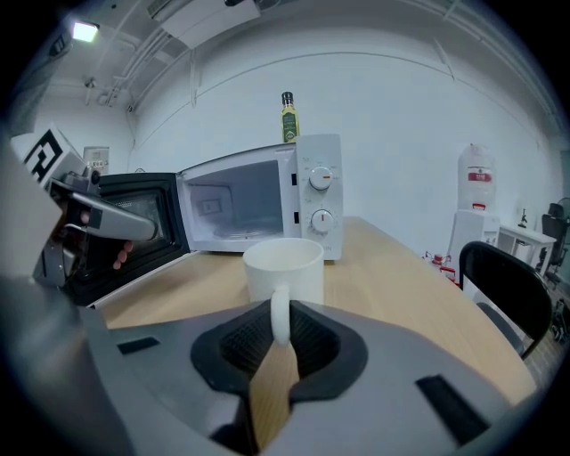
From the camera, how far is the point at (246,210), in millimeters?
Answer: 583
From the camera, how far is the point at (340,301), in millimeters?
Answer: 170
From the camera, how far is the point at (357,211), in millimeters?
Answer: 841
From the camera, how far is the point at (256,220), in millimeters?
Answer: 573
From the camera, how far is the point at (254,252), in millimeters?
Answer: 150
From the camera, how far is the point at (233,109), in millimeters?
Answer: 848
